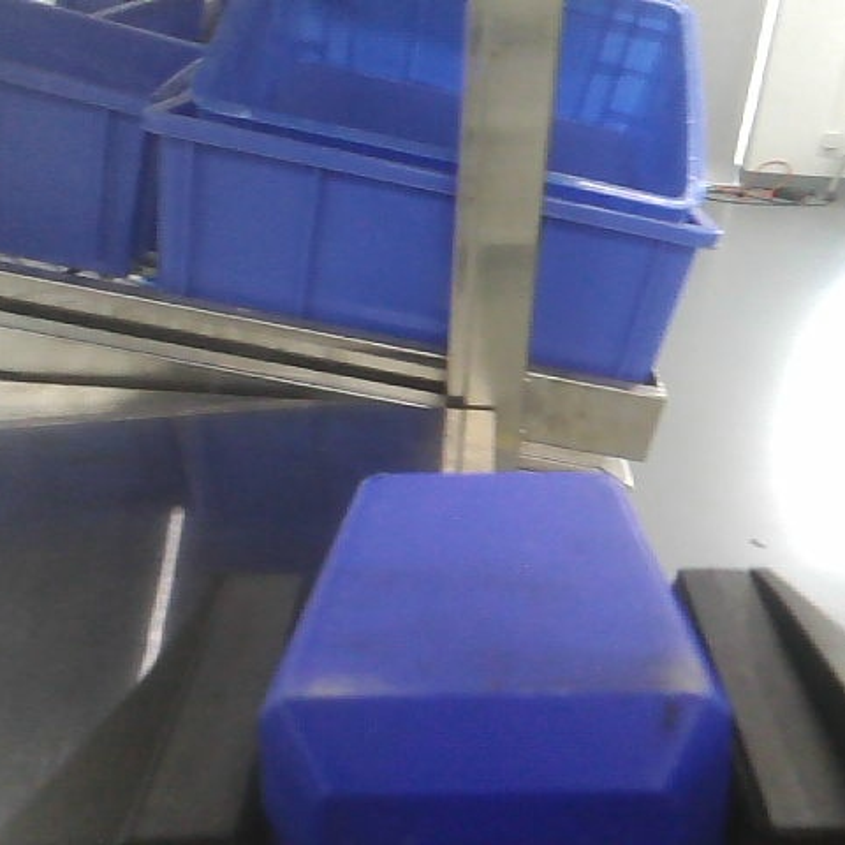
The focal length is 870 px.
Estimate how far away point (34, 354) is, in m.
0.708
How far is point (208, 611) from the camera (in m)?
0.100
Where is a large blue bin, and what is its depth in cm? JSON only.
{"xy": [497, 676], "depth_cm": 7.9}
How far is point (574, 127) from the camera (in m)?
1.031
